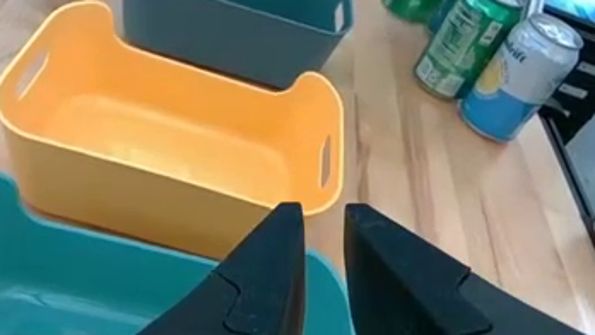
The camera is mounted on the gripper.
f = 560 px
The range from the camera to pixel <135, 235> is 35 cm.
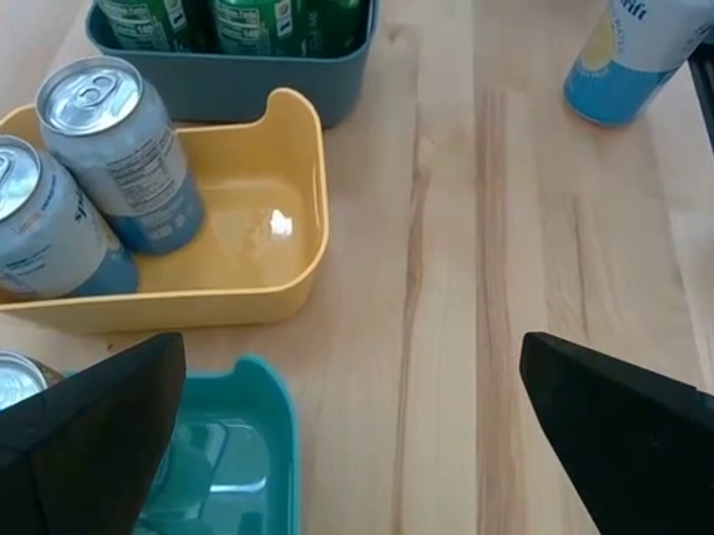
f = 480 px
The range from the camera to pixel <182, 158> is 29 cm.
